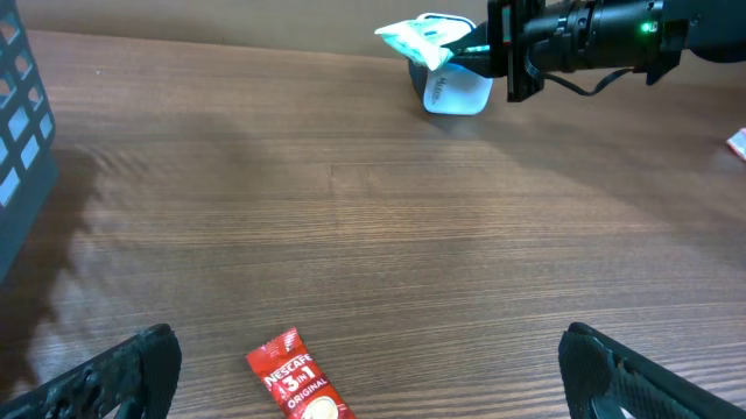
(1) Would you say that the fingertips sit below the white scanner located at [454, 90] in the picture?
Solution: yes
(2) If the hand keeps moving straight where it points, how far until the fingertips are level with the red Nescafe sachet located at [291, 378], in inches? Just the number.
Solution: 3.1
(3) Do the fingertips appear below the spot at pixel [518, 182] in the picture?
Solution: yes
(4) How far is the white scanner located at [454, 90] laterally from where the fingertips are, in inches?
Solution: 3.9 right
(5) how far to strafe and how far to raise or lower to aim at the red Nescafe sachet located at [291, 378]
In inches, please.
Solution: 1.8 left / 4.3 down
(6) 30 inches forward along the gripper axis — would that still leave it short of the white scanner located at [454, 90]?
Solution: no
